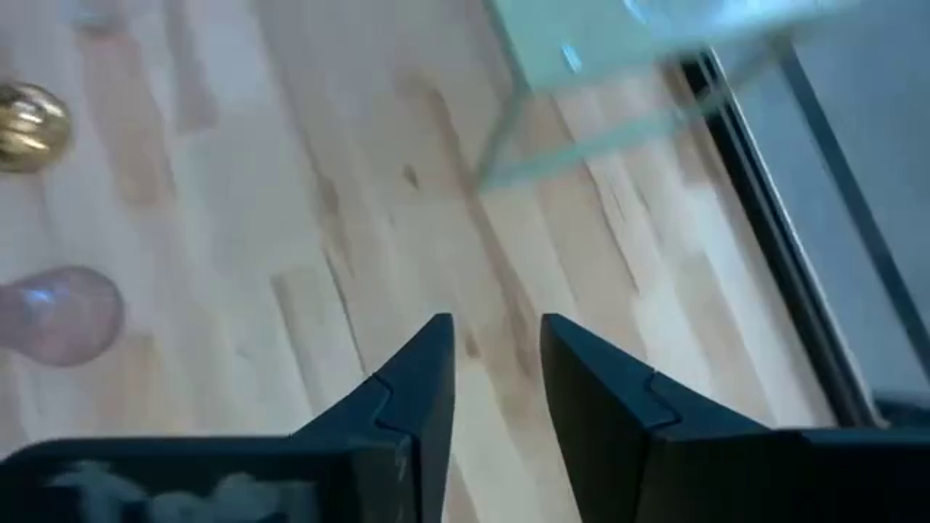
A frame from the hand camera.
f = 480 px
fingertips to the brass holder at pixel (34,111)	16.3 in
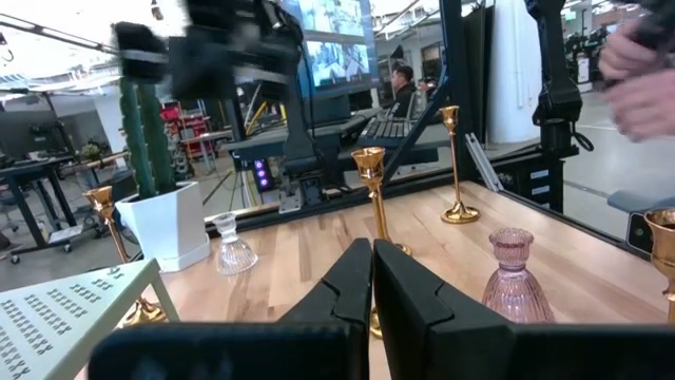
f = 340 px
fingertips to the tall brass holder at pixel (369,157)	9.6 in
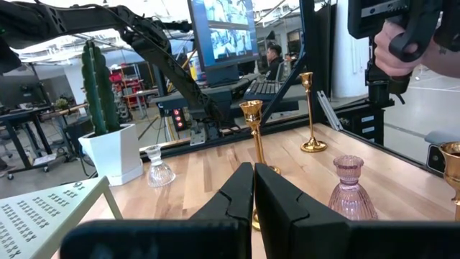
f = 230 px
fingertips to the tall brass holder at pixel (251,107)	9.8 in
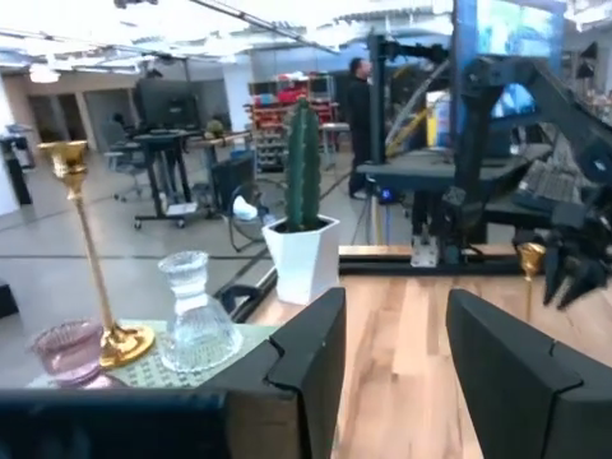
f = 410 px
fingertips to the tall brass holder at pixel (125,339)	12.4 in
